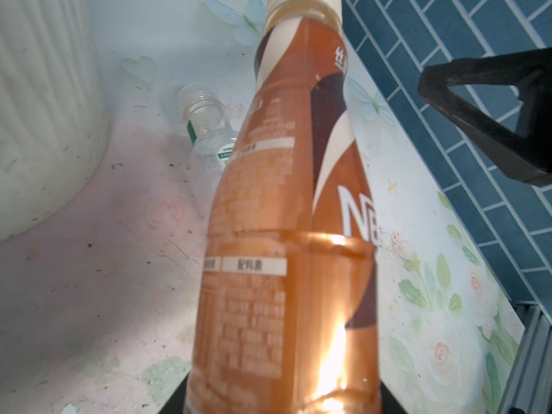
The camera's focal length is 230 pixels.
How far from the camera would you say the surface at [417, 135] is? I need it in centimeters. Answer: Its depth is about 49.5 cm.
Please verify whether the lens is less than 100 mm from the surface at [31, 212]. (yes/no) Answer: No
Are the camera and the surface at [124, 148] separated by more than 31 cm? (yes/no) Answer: No
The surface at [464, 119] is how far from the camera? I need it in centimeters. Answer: Roughly 11.7 cm.
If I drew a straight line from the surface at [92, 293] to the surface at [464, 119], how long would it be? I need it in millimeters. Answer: I get 259 mm.
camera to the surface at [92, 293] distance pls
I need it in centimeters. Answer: I'd say 17.3 cm.
